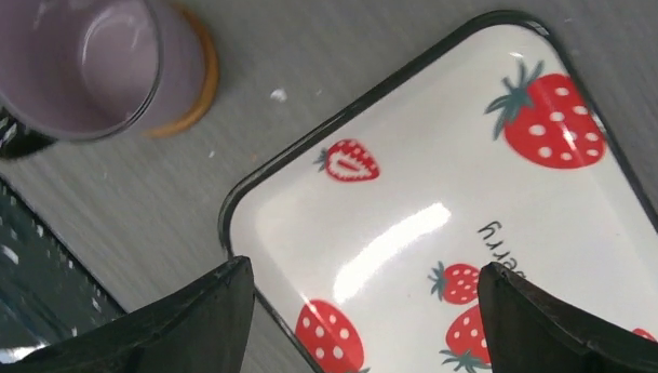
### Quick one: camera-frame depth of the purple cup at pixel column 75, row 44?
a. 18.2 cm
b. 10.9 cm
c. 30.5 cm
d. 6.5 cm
c

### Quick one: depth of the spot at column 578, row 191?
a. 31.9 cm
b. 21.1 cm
a

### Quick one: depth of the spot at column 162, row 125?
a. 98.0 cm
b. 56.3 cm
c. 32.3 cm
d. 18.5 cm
c

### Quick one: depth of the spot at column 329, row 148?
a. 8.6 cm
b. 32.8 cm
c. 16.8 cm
b

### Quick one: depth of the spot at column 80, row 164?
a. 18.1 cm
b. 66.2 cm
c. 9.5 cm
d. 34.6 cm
d

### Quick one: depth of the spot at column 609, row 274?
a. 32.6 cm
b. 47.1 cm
a

